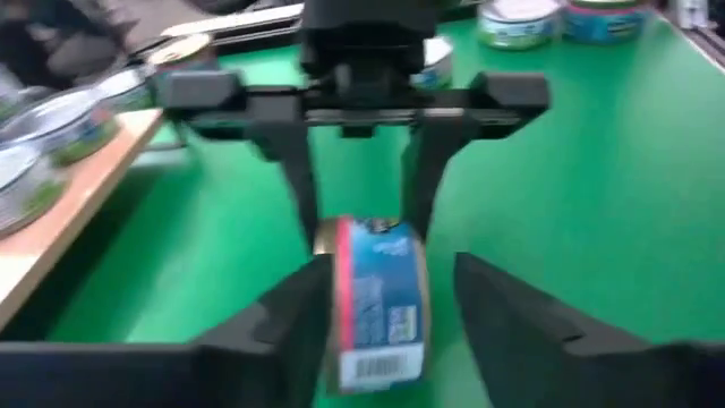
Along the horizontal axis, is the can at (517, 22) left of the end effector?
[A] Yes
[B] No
[B]
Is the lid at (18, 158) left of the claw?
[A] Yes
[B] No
[A]
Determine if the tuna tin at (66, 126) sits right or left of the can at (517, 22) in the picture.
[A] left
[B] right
[A]
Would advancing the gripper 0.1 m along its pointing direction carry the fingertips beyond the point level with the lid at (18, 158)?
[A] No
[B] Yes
[A]
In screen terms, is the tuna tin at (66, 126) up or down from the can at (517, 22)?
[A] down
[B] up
[A]
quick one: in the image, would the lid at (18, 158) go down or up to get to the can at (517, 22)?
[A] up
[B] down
[A]
